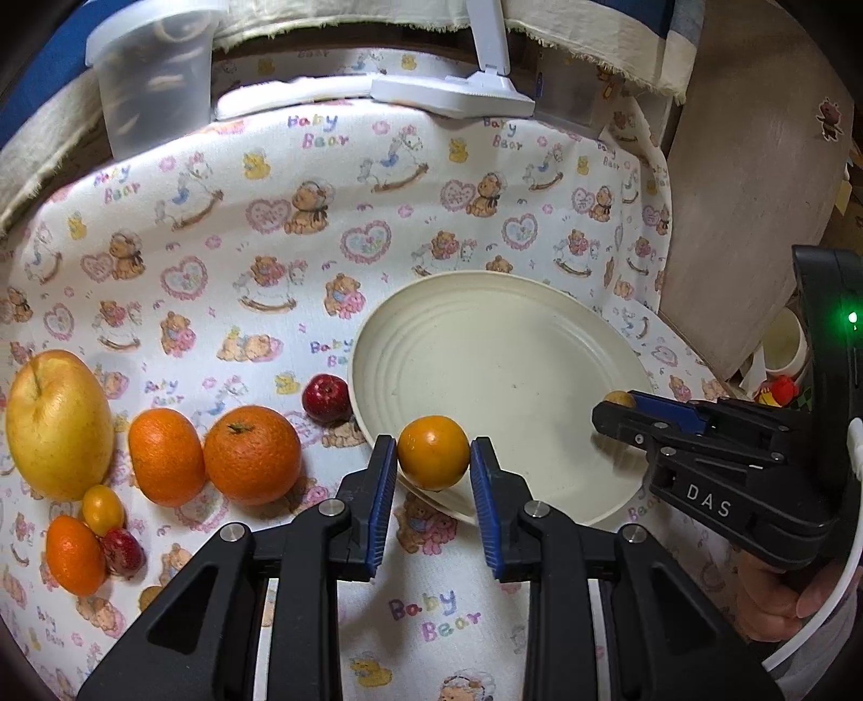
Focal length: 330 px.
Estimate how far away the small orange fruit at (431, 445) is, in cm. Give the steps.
Real size ≈ 2.8 cm
Opposite edges: (423, 416), (445, 489)
Size in pixels = sqrt((445 - 423)^2 + (489 - 416)^2) = 76 px
Depth = focal length * real size / size in pixels = 330 * 2.8 / 76 = 12.2 cm
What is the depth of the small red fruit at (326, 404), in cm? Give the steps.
Real size ≈ 2.9 cm
Opposite edges: (320, 373), (331, 426)
Size in pixels = sqrt((331 - 320)^2 + (426 - 373)^2) = 54 px
Depth = focal length * real size / size in pixels = 330 * 2.9 / 54 = 17.7 cm
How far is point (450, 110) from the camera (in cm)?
16.4
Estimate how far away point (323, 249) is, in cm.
20.9
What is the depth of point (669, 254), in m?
0.296
